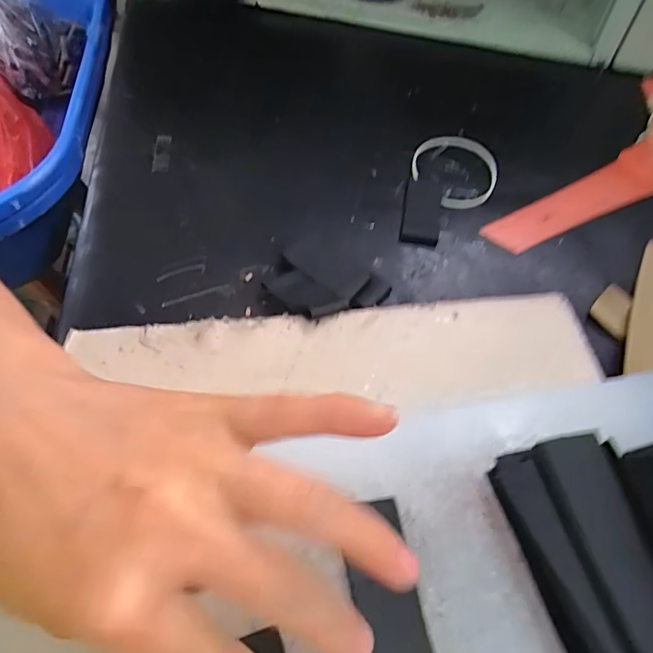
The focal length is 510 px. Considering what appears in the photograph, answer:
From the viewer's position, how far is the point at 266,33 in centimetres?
57.5

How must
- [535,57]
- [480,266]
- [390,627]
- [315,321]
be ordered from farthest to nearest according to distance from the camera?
1. [535,57]
2. [480,266]
3. [315,321]
4. [390,627]

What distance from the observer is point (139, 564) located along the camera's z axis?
131 mm

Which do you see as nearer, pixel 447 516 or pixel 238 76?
pixel 447 516

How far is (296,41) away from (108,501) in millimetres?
573

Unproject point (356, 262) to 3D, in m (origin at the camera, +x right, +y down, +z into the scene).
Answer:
(0.020, -0.044, 0.347)

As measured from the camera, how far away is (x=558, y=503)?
0.210 m

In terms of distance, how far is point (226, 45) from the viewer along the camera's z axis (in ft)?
1.961

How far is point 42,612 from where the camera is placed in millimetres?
129

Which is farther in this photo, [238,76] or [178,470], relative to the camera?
[238,76]

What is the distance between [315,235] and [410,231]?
69 mm

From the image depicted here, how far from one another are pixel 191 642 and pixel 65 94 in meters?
0.766

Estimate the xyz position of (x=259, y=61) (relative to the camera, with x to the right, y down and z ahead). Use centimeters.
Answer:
(-8.0, -31.9, 61.0)

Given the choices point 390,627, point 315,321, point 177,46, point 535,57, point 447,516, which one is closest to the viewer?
point 390,627

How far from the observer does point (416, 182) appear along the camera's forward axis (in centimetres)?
39.6

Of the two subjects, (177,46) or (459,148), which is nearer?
(459,148)

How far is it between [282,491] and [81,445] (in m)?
0.060

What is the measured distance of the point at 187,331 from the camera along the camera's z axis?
0.945 feet

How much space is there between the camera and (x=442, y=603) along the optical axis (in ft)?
0.663

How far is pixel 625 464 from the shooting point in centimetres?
21.6

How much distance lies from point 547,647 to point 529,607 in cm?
1.4

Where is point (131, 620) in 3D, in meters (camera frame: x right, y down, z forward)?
(-0.049, 0.074, 0.128)

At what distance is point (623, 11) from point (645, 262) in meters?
0.265
